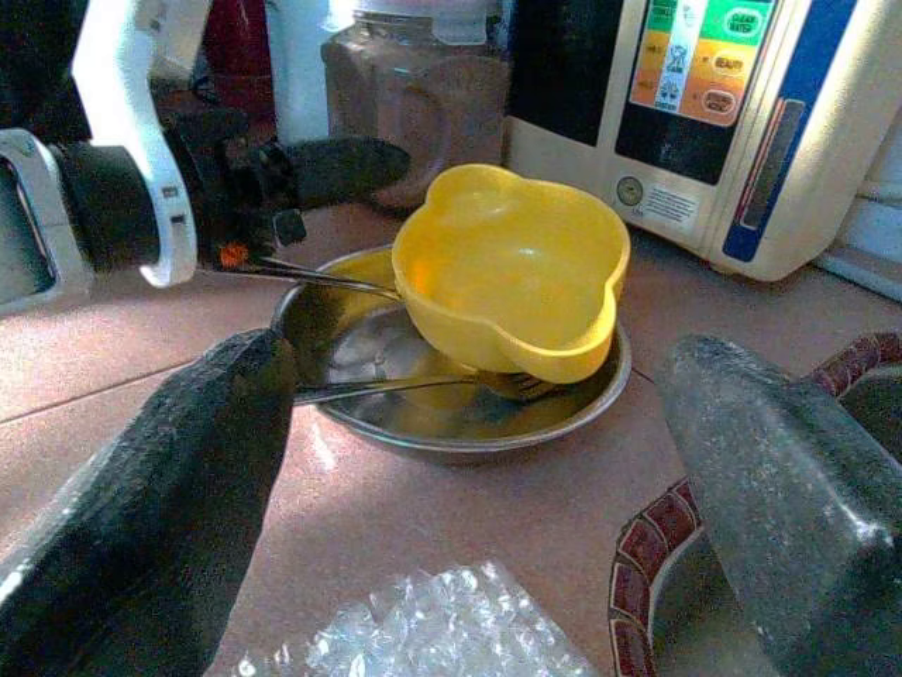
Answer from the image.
will need to grip the bowl at (509, 264), how wide is it
(Unit: centimetres)
Answer:
10.4 cm
Quick one: the bubble wrap or the fork at (512, 387), which is farther out from the camera?
Answer:
the fork
Depth of the shallow stainless steel dish at (346, 334) from the viewer (centimetres)?
Answer:
28.6 cm
What's the camera depth reading for the bowl at (509, 264) (centimetres)?
Answer:
29.7 cm
